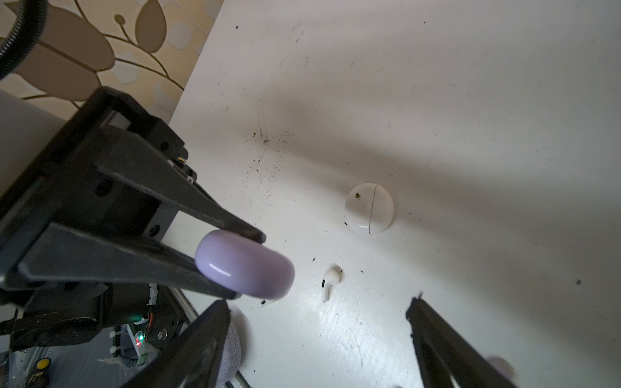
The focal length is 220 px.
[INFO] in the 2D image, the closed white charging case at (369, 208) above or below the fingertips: above
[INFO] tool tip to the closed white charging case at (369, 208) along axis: 0.12 m
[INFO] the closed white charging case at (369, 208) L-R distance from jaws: 0.05 m right
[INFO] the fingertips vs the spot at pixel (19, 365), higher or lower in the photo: higher
